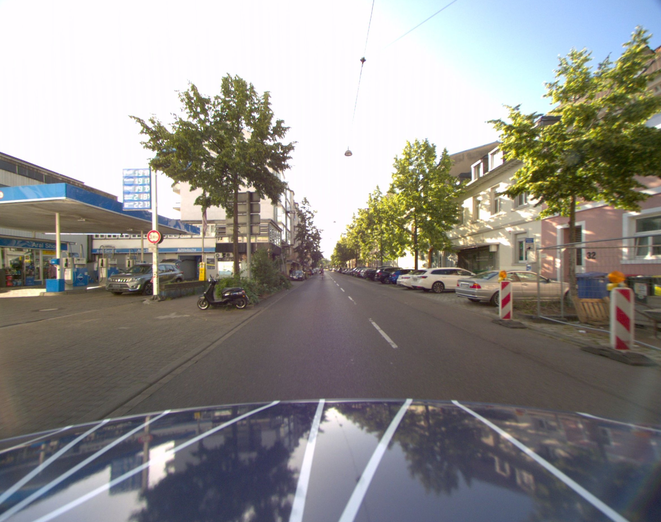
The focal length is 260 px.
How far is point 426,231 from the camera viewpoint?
64.1ft

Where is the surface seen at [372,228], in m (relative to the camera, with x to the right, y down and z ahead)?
(3.83, -2.95, 23.81)

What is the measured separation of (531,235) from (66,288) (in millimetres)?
25687

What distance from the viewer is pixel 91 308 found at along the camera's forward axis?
9.46 meters

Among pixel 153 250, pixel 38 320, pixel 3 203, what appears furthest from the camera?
pixel 153 250

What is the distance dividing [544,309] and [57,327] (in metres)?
14.1

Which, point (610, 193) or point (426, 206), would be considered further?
point (426, 206)

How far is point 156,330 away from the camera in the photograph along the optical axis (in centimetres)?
675

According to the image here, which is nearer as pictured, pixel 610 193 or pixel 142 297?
pixel 610 193

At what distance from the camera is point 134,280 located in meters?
11.7

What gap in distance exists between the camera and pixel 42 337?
19.4 ft

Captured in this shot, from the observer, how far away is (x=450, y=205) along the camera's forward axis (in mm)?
20835

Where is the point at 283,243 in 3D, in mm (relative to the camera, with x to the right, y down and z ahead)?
(-7822, -2816, 42074)

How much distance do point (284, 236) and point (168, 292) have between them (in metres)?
29.8

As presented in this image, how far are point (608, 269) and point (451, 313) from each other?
326 inches

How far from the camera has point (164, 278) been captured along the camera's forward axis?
13.4 m

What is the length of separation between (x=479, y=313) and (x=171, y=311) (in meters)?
11.3

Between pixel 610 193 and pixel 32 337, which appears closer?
pixel 32 337

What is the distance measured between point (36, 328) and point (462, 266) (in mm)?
26163

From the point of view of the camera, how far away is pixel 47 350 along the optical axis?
503 centimetres

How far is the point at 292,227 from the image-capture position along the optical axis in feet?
175

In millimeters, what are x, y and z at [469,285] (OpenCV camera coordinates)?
(5362, 979, 10149)

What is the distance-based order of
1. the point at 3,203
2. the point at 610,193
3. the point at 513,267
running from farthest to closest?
1. the point at 513,267
2. the point at 3,203
3. the point at 610,193
